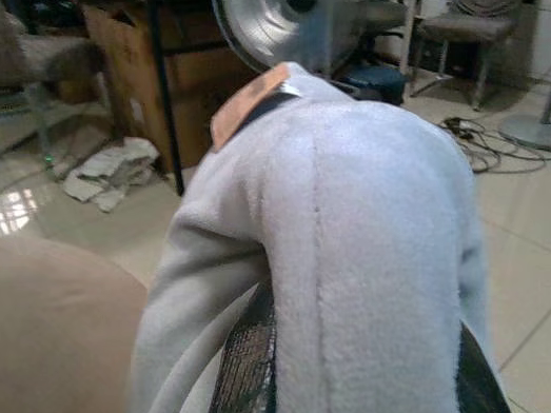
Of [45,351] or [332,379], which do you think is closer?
[332,379]

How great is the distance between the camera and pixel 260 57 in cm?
112.0

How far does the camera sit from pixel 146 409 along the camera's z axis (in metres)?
0.107

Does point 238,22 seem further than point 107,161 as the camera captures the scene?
No

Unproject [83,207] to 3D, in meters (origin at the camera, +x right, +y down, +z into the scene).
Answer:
(-0.573, 0.001, 1.330)

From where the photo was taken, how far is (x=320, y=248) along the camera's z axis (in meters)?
0.061

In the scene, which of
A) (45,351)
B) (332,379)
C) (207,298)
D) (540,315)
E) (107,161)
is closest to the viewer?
(332,379)

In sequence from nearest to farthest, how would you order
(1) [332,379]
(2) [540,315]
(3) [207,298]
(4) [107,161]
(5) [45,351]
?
(1) [332,379] < (3) [207,298] < (5) [45,351] < (2) [540,315] < (4) [107,161]

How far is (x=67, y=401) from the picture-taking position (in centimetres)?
41.3

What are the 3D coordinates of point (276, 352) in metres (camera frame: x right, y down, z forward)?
(0.000, 0.021, 0.063)

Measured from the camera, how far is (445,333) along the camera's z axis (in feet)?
0.195

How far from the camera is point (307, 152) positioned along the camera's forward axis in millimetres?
69

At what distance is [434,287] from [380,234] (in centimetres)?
1.1

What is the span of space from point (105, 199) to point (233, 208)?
135.0cm

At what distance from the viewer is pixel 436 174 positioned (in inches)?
2.72

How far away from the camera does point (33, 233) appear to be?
1225mm

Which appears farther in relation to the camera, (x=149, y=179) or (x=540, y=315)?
(x=149, y=179)

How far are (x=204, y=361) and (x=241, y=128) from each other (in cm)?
9.1

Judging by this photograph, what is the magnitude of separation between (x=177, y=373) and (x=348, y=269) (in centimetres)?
6.1

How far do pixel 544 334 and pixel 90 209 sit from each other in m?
1.239

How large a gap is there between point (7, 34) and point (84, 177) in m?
0.439

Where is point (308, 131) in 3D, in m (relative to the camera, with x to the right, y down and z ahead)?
(0.006, -0.013, 0.074)

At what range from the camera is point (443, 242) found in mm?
63
